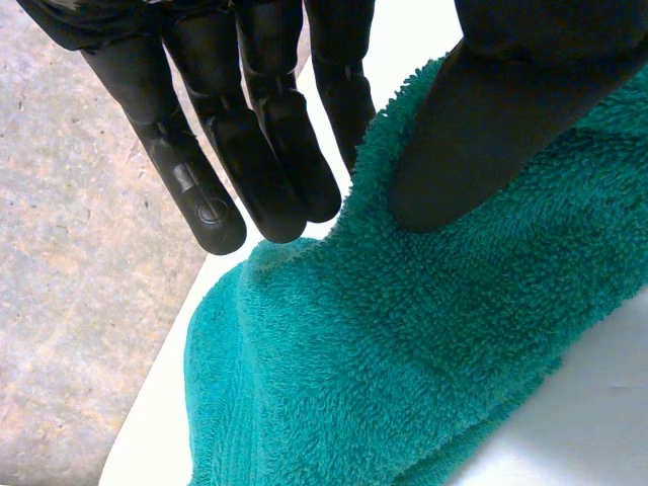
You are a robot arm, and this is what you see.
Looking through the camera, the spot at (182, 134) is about 4.9 inches away.
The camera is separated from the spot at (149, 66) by 4.4 inches.
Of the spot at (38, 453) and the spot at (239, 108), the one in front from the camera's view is the spot at (239, 108).
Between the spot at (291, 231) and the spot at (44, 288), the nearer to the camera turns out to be the spot at (291, 231).
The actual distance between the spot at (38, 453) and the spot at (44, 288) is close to 7.9 inches.
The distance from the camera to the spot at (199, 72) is 4.8 inches.
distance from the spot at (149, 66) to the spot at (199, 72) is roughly 0.6 inches
